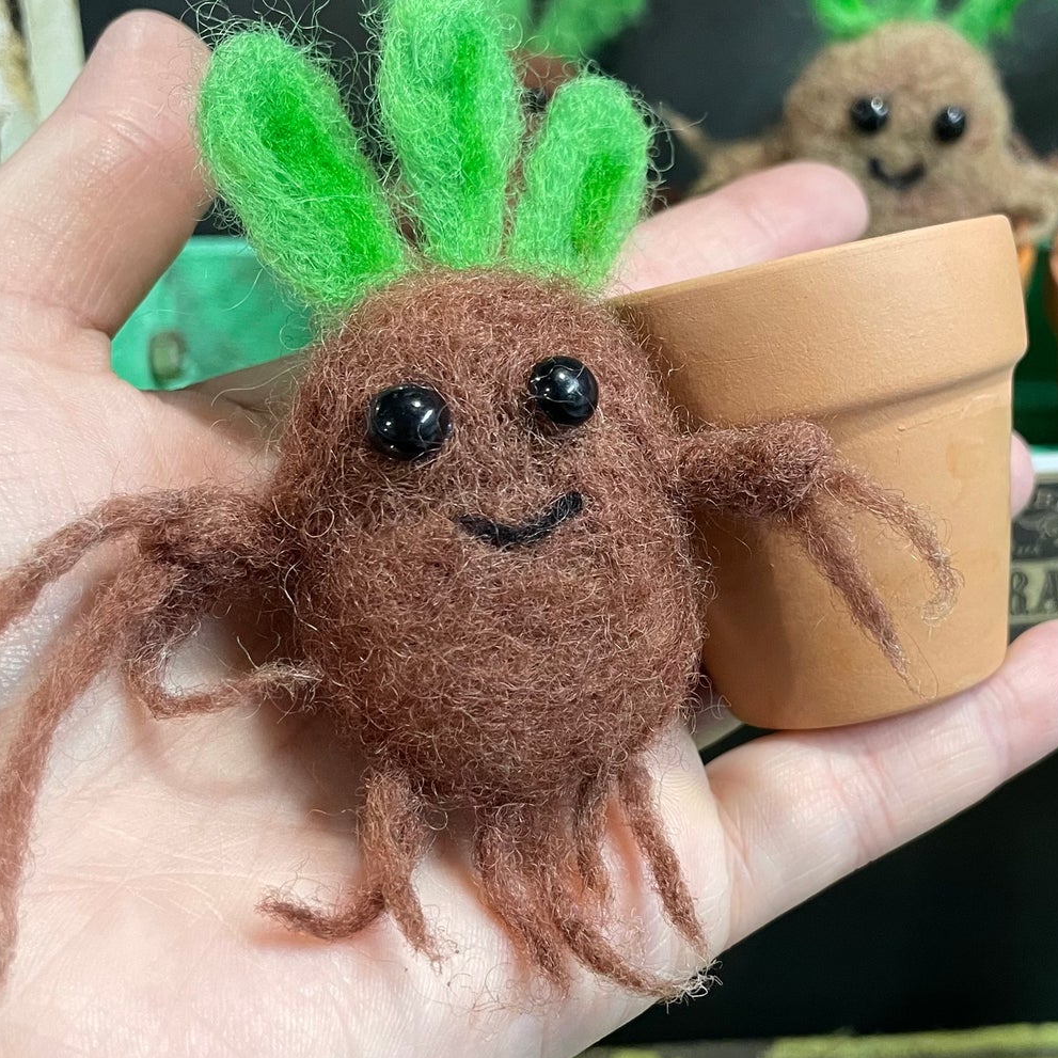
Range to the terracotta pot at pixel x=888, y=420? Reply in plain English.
8.3 in or so.

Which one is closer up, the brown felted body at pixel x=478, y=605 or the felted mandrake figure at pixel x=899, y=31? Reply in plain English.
The brown felted body is in front.

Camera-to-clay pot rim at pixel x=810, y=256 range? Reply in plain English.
It's about 7.8 in away.

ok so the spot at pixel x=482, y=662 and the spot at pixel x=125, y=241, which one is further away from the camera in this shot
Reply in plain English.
The spot at pixel x=125, y=241.

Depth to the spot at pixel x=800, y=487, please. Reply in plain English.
Looks like 7.8 in.

